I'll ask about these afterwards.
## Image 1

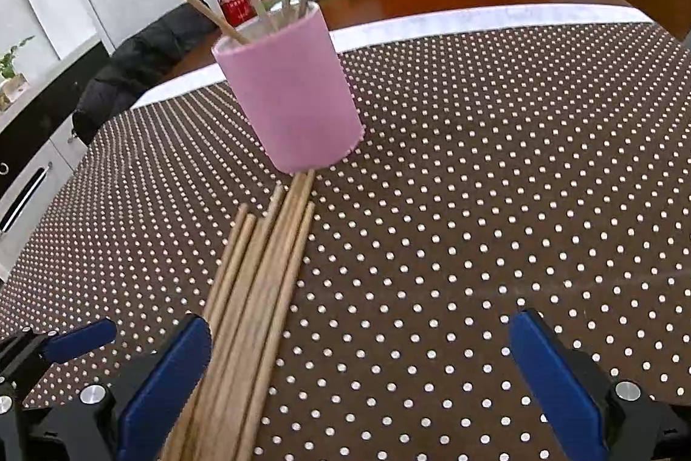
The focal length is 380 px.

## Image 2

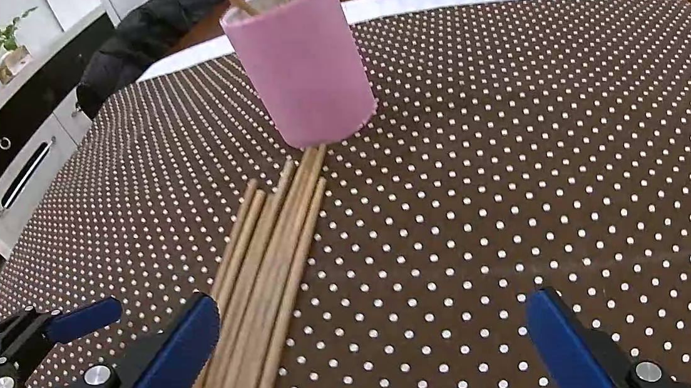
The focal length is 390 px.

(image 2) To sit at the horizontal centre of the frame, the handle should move right.
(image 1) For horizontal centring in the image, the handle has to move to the right.
